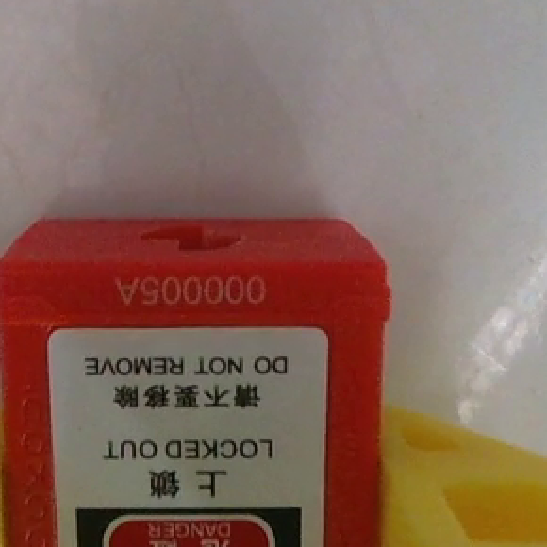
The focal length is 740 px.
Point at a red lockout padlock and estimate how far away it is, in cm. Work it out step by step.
Location: (191, 364)
Edge pixels: (4, 422), (380, 422)
Size in the image = 380 - 4 = 376 px
True size ≈ 3.7 cm
Depth = focal length * true size / size in the image = 740 * 3.7 / 376 = 7.3 cm
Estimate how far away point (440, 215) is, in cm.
8.9
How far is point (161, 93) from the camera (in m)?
0.09
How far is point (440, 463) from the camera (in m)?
0.07
